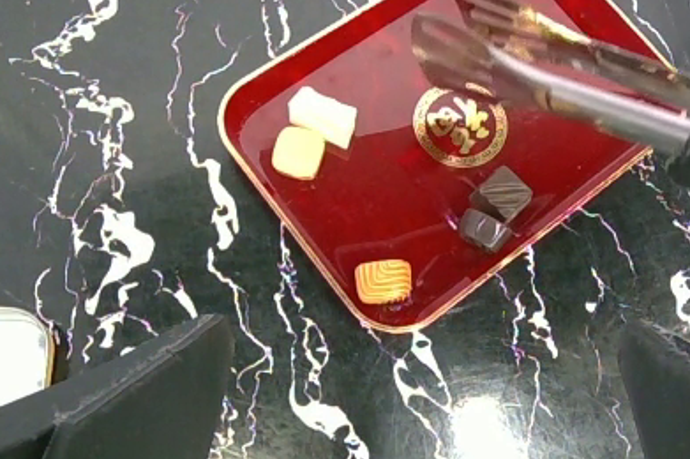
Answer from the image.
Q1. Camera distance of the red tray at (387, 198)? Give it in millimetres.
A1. Roughly 384mm from the viewpoint.

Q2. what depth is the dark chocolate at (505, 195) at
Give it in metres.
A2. The camera is 0.376m from the dark chocolate at (505, 195).

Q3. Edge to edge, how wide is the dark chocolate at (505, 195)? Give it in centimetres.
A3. The dark chocolate at (505, 195): about 2.7cm.

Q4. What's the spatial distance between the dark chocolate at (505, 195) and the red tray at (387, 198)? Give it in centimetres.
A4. Approximately 6.6cm.

